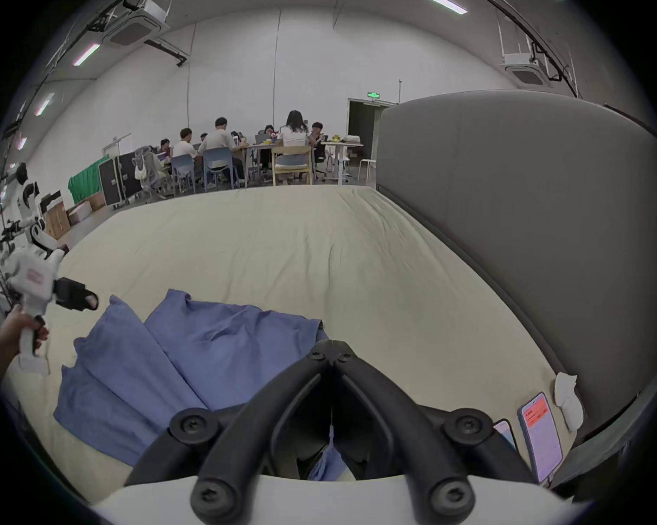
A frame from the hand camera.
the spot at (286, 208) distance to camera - 0.793 m
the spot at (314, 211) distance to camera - 0.764 m
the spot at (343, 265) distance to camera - 0.467 m
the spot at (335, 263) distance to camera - 0.475 m
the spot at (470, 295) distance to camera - 0.375 m
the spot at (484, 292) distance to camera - 0.379 m
